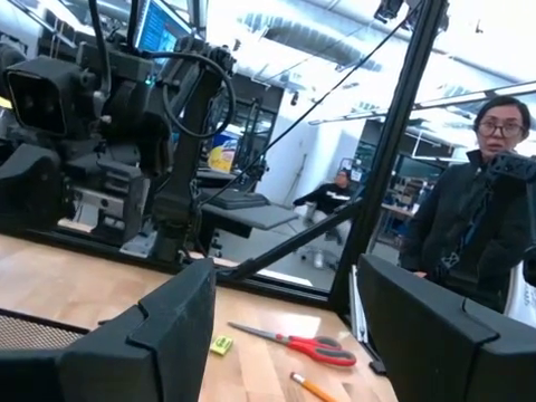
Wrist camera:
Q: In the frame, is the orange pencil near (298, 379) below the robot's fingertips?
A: Yes
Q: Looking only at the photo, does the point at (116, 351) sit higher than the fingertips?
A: No
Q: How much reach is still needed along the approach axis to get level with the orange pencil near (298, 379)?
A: Approximately 0.25 m
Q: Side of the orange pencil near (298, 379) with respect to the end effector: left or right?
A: Right
